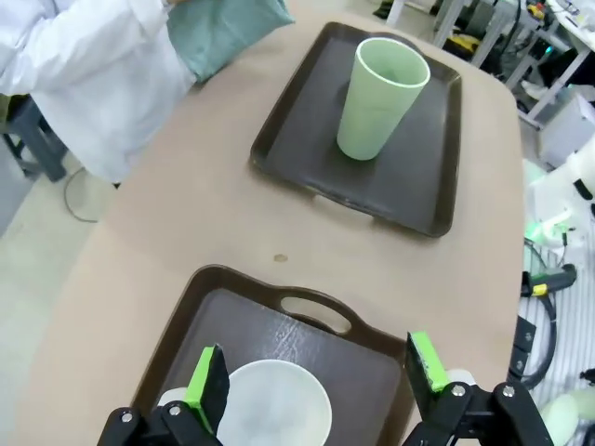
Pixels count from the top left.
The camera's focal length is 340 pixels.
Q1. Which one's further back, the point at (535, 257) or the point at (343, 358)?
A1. the point at (535, 257)

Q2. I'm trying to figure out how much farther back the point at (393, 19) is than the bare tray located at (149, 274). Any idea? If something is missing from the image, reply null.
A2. null

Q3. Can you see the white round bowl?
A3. yes

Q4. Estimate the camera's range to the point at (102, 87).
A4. 41.7 cm

